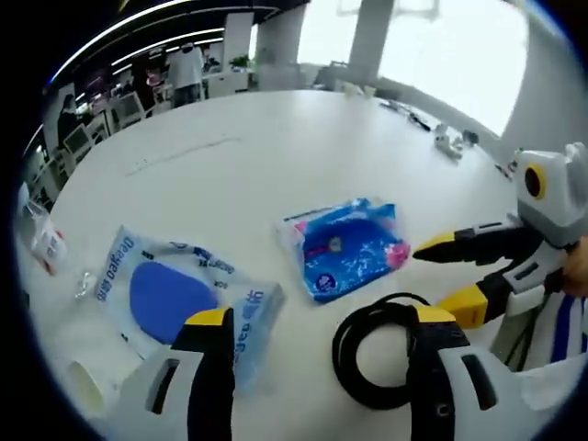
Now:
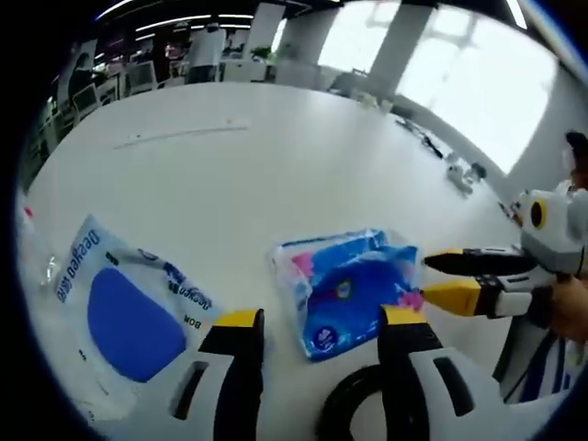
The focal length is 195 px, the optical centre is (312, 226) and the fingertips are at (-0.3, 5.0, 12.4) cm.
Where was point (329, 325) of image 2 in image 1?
[327, 273]
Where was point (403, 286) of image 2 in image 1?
[389, 239]
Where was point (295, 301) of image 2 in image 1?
[296, 258]
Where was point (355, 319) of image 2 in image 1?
[348, 267]
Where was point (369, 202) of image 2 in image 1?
[357, 178]
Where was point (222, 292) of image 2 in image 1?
[242, 259]
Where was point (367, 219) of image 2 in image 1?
[358, 191]
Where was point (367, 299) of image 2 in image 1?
[358, 251]
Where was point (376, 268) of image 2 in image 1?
[360, 225]
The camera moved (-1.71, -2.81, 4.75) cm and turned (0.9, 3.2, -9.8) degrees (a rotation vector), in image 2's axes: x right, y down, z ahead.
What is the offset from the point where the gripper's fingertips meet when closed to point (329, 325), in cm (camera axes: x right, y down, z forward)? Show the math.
Same point in image 1: (327, 273)
Lens distortion: too large to triangulate
Depth by eye ≈ 13.7 cm
Right of the camera ≈ 1.3 cm
Down from the camera ≈ 7.7 cm
Offset = (right, down, depth) - fingertips = (1.3, 7.7, 13.7) - (-0.3, 5.0, 12.4) = (1.6, 2.7, 1.3) cm
Between the fingers? no
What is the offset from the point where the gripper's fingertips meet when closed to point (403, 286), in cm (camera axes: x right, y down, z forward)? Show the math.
Same point in image 1: (389, 239)
Lens distortion: too large to triangulate
Depth by eye ≈ 17.5 cm
Right of the camera ≈ 9.2 cm
Down from the camera ≈ 6.0 cm
Offset = (right, down, depth) - fingertips = (9.2, 6.0, 17.5) - (-0.3, 5.0, 12.4) = (9.5, 1.0, 5.1) cm
Between the fingers? no
